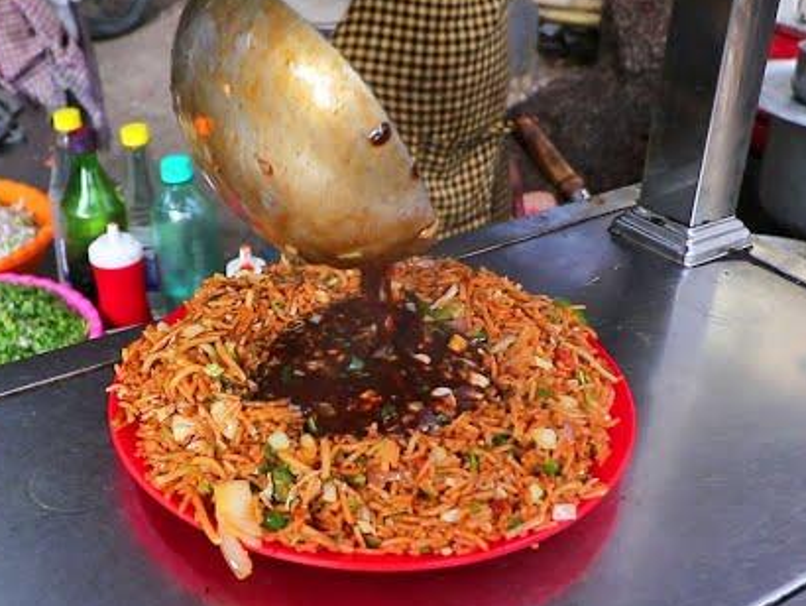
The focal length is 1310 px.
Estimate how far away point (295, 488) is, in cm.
87.8
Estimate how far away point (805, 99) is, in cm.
146.2
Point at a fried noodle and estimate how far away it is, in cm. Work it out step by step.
Position in the image: (374, 467)
Edge pixels: (118, 404), (610, 427)
Apparent size = sqrt((610 - 118)^2 + (427 - 404)^2) = 493 px
Actual size: about 34.5 cm
Depth = focal length * actual size / apparent size = 1310 * 34.5 / 493 = 91.7 cm
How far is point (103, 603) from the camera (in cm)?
87.2
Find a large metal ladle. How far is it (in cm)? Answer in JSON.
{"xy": [293, 130], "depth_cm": 86.6}
